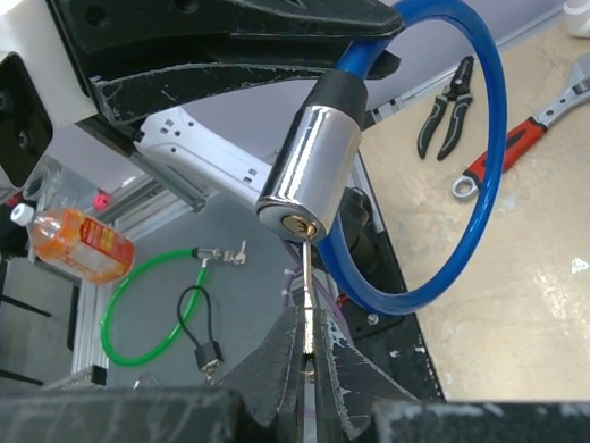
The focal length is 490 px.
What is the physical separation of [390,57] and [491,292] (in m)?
0.404

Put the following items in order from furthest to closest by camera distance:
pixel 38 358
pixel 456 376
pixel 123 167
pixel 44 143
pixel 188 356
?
pixel 38 358
pixel 123 167
pixel 188 356
pixel 456 376
pixel 44 143

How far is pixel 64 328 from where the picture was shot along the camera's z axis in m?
2.360

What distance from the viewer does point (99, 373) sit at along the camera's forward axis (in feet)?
2.585

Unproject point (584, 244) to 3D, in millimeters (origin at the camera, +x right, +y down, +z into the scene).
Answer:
(305, 24, 501)

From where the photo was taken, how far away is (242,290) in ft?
2.375

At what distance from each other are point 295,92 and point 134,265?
416mm

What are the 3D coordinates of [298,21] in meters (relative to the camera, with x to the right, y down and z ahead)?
(0.002, -0.075, 0.187)

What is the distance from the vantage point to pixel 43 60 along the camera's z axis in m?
0.201

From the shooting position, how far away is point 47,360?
7.574 feet

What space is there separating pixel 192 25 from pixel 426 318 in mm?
454

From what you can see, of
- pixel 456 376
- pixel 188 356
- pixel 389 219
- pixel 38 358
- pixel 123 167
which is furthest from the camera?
pixel 38 358

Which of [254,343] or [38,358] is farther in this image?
[38,358]

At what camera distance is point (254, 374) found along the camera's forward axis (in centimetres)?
8.7

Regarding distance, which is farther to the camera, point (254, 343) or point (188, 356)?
point (188, 356)

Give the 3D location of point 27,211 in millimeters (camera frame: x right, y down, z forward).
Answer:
(-412, -14, 776)

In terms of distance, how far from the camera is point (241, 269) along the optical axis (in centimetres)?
74.5

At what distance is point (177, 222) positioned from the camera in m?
0.891

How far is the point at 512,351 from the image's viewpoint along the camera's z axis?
0.491 m

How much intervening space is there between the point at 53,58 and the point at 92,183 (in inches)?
37.85

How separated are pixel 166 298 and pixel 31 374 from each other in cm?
193.4

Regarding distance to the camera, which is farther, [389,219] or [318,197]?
[389,219]

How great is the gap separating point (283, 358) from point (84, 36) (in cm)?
15.0
